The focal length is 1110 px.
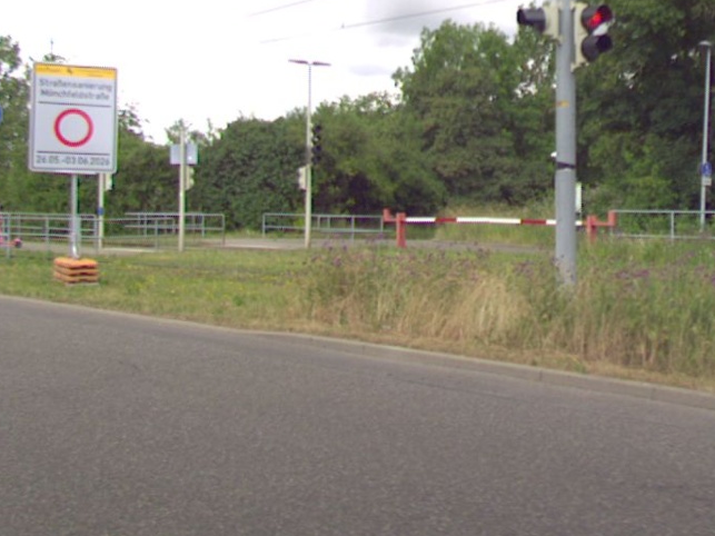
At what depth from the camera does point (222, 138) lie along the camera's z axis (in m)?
48.4

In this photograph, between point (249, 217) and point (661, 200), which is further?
point (249, 217)

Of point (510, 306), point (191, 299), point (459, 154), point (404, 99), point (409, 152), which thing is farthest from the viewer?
point (404, 99)

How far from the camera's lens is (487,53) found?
2533 inches

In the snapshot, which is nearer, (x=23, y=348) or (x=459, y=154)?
(x=23, y=348)

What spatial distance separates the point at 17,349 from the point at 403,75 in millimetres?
61774

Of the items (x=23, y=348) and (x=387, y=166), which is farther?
(x=387, y=166)

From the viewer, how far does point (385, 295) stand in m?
11.6

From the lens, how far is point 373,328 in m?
10.7

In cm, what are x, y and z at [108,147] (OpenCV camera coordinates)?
(-377, -182, 1736)

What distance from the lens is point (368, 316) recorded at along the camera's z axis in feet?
35.3

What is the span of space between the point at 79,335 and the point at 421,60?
5694 cm

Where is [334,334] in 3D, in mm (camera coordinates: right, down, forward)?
(-194, 594, 10572)

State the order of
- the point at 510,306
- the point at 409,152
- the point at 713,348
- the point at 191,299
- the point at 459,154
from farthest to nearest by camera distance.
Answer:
the point at 459,154 → the point at 409,152 → the point at 191,299 → the point at 510,306 → the point at 713,348

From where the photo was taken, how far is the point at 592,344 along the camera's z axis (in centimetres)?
897

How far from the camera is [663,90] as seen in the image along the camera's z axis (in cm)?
3385

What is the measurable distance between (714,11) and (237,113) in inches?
954

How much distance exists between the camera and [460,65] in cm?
6559

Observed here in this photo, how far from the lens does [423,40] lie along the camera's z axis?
70.5m

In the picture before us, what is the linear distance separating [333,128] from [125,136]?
29.3 m

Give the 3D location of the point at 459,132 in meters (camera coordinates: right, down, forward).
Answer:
(5.72, -7.28, 60.99)

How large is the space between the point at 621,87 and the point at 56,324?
25.1 m

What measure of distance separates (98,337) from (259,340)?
1670 millimetres
